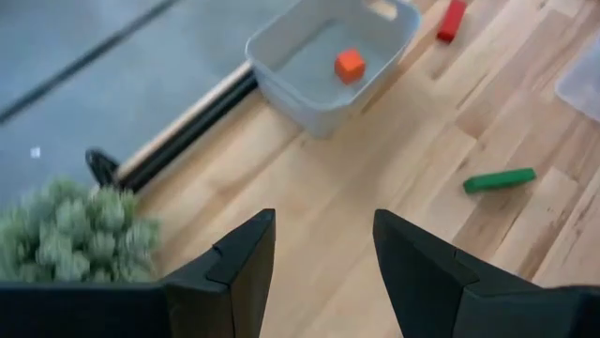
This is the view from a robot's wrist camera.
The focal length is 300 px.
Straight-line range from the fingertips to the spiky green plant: eight inches.
